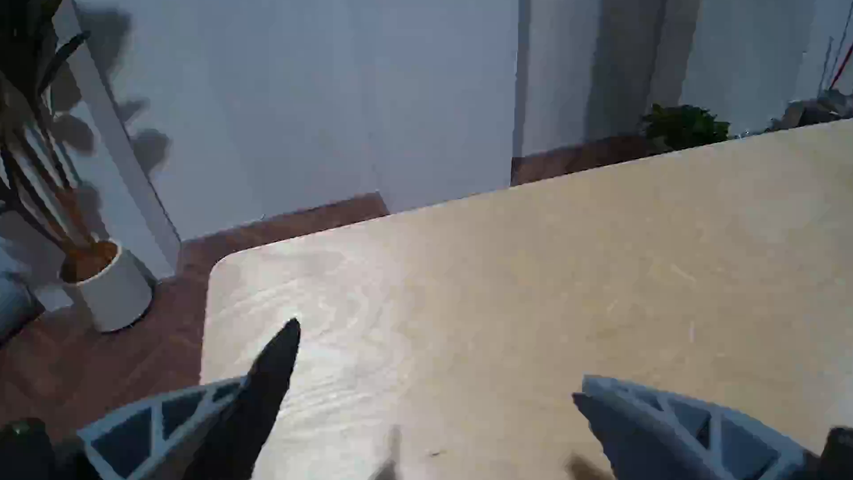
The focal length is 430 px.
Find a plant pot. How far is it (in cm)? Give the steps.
Position in the image: (117, 295)
Edges: (86, 309), (139, 268)
Size in pixels = sqrt((139 - 86)**2 + (309 - 268)**2) = 67 px
Actual size ~ 19.7 cm
Depth = focal length * actual size / size in pixels = 430 * 19.7 / 67 = 126.4 cm
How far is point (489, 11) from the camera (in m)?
1.278
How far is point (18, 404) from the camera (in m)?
1.050
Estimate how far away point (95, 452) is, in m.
0.062
